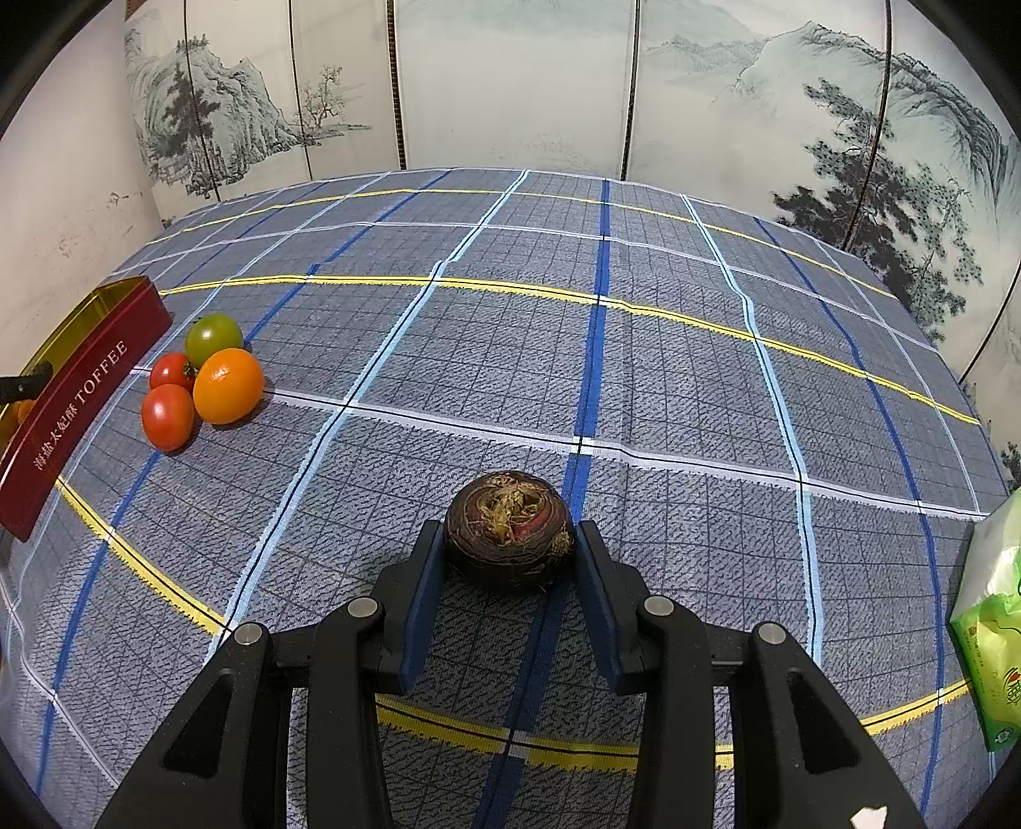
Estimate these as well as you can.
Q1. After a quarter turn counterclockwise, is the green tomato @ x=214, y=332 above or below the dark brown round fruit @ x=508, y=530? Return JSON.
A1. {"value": "below"}

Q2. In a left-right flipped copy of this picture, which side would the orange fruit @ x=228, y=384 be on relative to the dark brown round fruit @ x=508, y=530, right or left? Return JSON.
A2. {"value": "right"}

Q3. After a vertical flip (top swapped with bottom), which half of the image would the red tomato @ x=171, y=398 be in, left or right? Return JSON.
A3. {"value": "left"}

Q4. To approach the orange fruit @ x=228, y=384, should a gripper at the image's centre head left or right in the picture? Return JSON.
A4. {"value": "left"}

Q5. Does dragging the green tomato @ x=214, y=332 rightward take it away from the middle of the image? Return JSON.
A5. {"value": "no"}

